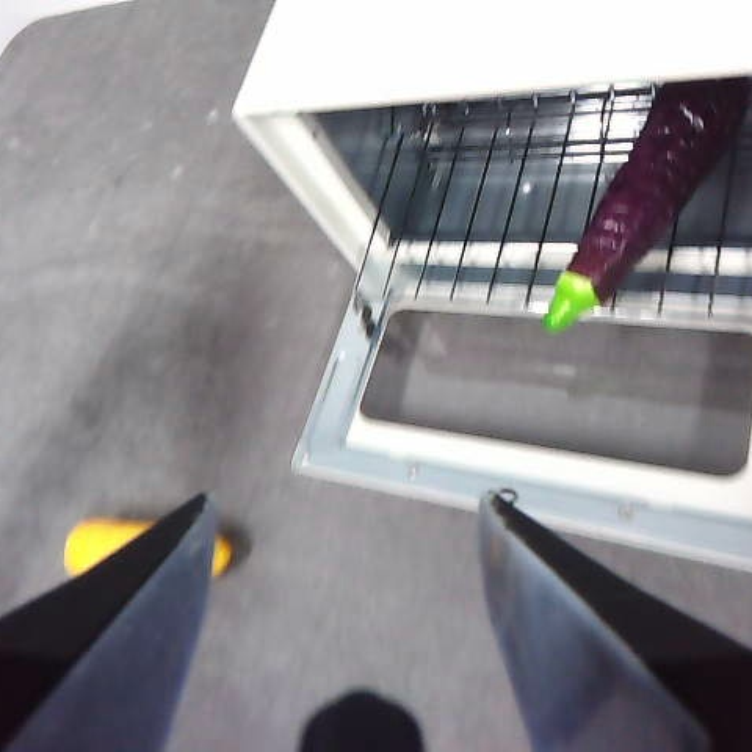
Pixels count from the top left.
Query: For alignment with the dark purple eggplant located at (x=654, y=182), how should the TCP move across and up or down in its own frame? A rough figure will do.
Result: 148 millimeters right / 34 millimeters up
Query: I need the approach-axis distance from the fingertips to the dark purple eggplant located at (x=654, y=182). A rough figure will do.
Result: 241 millimeters
